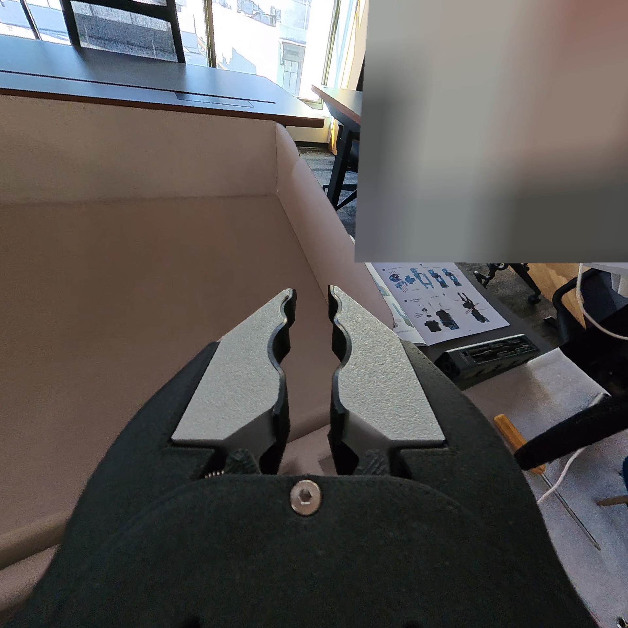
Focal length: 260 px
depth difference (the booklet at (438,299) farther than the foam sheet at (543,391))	0.10 m
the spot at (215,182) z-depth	0.33 m
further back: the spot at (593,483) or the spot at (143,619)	The spot at (593,483)
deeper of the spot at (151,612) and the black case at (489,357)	The black case at (489,357)
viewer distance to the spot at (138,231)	0.28 m
